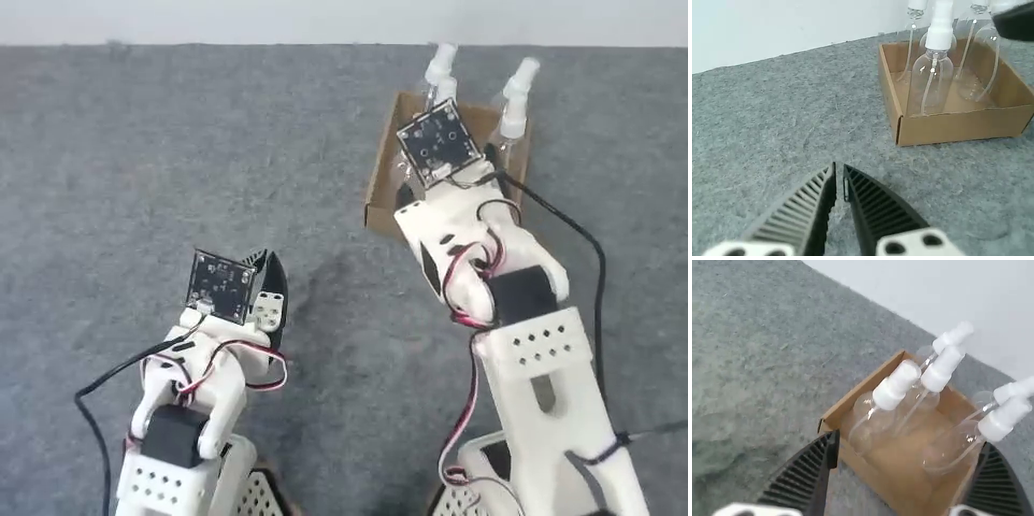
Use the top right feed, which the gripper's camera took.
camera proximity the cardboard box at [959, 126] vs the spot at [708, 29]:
the cardboard box at [959, 126]
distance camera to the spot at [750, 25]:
18.6 in
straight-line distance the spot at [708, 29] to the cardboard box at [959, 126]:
18.6 in
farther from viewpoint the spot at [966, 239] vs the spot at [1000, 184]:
the spot at [1000, 184]
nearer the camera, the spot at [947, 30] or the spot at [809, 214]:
the spot at [809, 214]
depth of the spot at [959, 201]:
10.2 in
